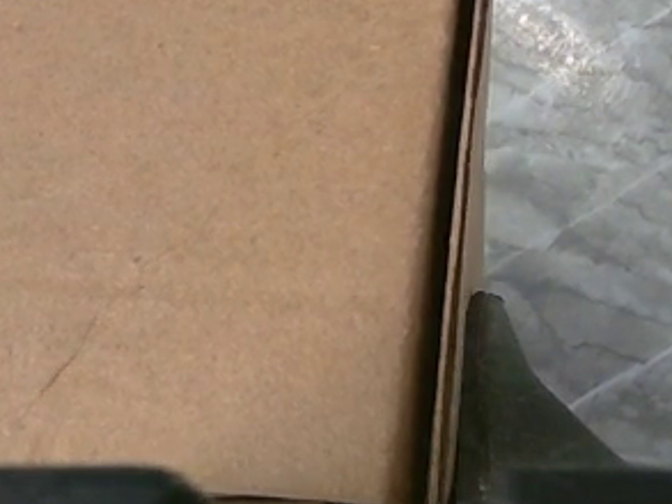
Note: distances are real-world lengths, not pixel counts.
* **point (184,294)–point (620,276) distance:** 17.0 cm.
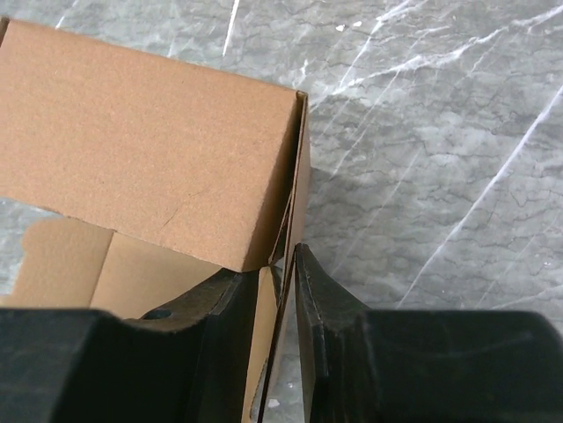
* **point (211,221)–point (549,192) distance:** 18.6 cm.
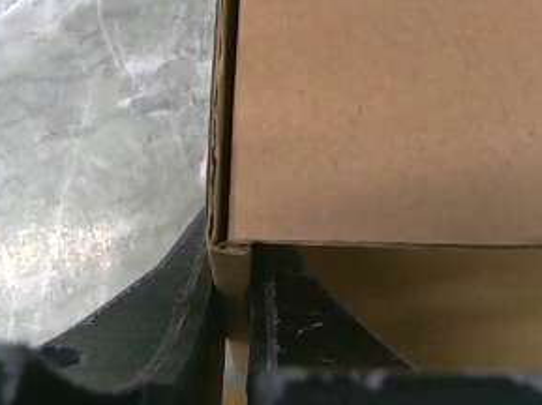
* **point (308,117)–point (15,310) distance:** 12.3 cm.
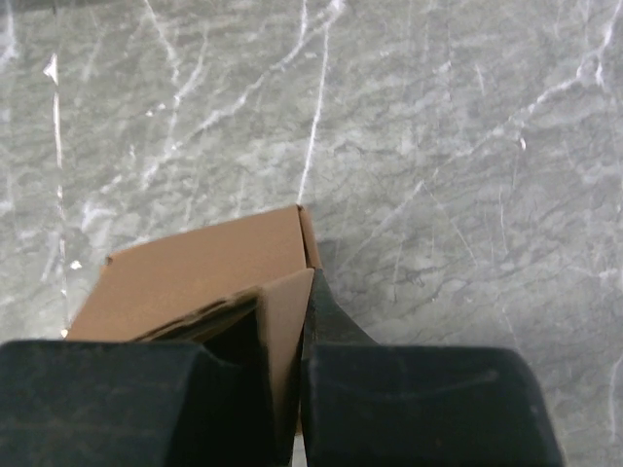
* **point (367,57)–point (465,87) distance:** 8.0 cm.
